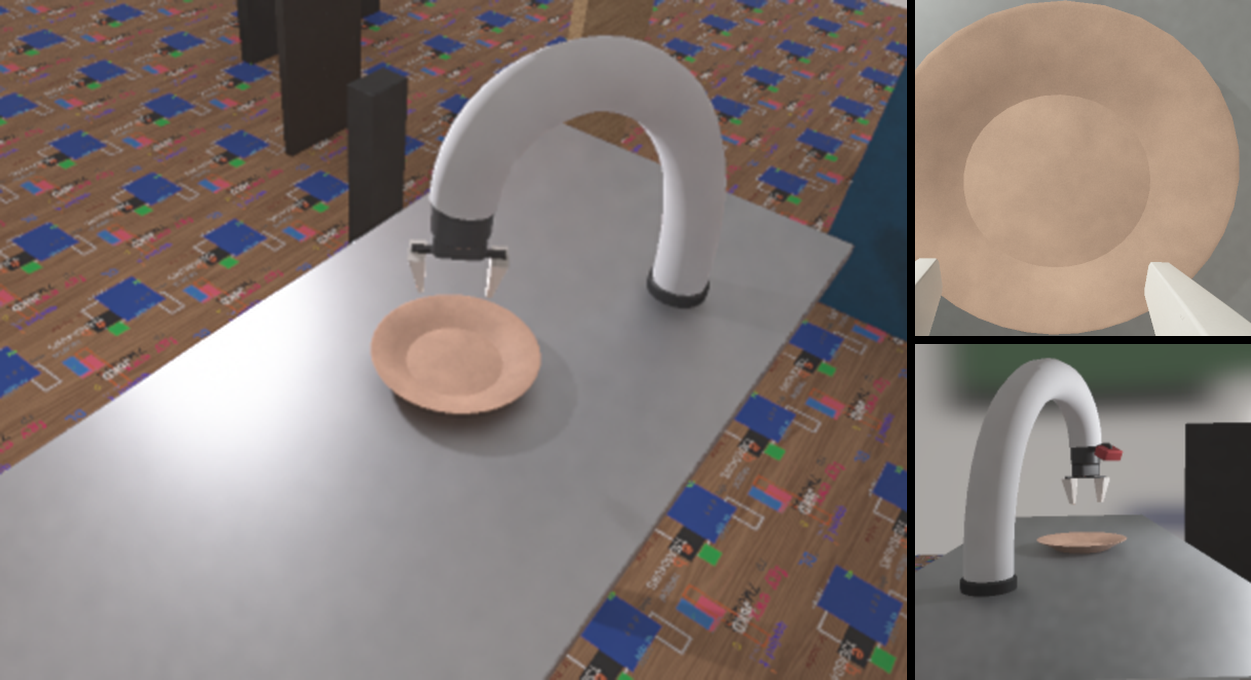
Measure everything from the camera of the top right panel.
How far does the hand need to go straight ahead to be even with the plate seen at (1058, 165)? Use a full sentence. In the pointing direction, the distance still to close between the jaws and the plate seen at (1058, 165) is 10.8 centimetres.
